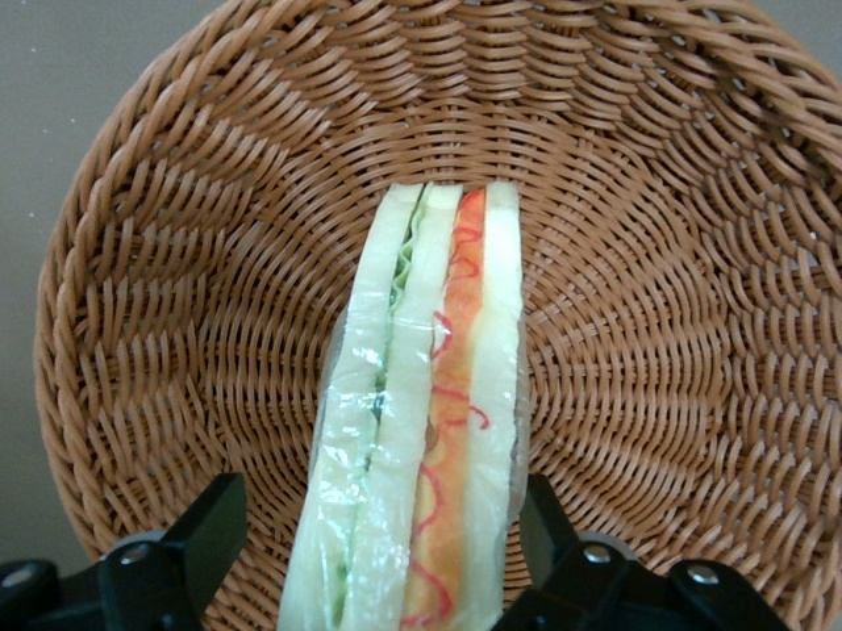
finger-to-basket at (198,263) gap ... 114 mm
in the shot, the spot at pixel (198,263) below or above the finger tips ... above
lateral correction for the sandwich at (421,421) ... right
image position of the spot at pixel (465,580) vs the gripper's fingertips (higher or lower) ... lower
